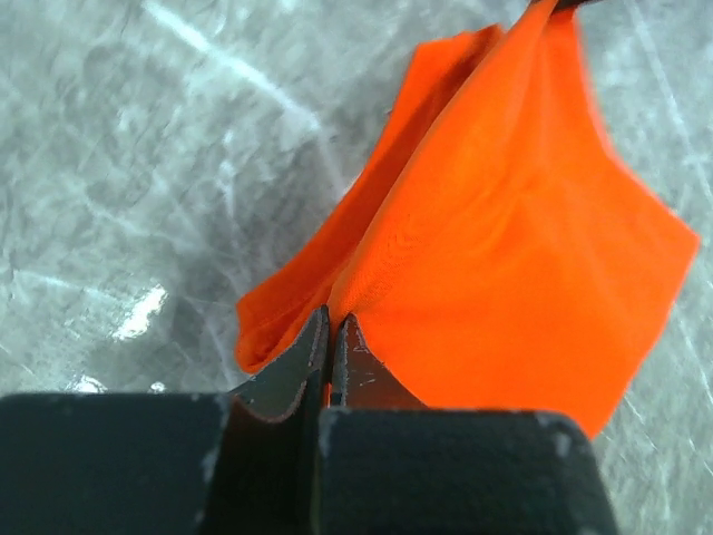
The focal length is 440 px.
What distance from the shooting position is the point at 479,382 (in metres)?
0.245

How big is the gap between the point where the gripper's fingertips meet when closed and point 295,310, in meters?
0.061

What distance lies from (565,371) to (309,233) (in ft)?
0.582

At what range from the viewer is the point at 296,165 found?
0.217 metres

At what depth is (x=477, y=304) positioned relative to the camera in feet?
0.807

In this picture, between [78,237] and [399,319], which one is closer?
[78,237]

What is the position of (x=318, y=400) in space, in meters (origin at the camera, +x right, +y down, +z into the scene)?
(-0.007, 0.024, 0.081)

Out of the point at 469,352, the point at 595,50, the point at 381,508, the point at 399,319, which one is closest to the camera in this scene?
the point at 381,508

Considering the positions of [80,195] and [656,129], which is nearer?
[80,195]

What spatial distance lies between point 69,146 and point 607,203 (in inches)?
11.88

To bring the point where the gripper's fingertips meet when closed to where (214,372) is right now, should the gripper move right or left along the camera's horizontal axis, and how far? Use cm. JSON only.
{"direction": "left", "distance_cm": 5.9}

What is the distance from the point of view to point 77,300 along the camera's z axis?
7.21 inches

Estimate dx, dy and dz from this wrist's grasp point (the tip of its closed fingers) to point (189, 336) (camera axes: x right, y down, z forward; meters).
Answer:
(-0.069, 0.012, 0.049)

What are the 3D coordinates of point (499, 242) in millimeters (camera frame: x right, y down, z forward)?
(84, -16, 252)

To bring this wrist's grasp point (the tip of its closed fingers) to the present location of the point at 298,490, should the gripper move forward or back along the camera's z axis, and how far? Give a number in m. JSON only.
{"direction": "back", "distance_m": 0.088}

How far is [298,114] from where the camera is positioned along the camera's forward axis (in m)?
0.217

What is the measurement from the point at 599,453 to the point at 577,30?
271mm

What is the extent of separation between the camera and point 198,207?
7.90 inches

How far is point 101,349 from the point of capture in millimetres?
186

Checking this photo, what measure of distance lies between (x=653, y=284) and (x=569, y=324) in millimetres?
81

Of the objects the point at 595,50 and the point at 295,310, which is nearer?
the point at 295,310

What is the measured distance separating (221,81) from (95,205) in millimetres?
80

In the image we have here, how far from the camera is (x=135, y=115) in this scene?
7.56 inches

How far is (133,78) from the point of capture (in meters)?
0.192

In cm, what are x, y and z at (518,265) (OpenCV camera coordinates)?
(9.6, -0.3, 25.5)

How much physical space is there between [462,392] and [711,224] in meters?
0.249

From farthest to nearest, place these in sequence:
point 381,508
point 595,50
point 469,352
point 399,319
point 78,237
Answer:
point 595,50 > point 469,352 > point 399,319 > point 78,237 > point 381,508
